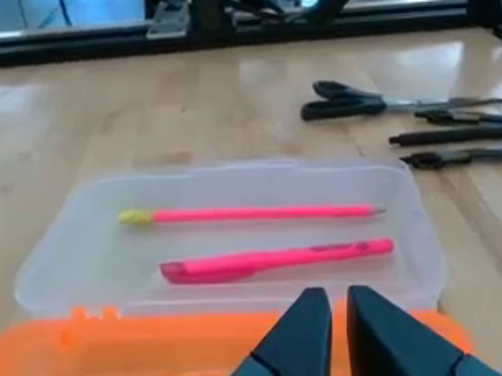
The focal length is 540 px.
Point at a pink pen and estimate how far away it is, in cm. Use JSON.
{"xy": [218, 269], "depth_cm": 30.7}
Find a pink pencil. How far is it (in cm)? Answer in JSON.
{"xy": [317, 211], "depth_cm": 36.2}
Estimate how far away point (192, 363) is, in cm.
25.5
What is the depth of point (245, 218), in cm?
36.7
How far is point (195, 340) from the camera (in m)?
0.251
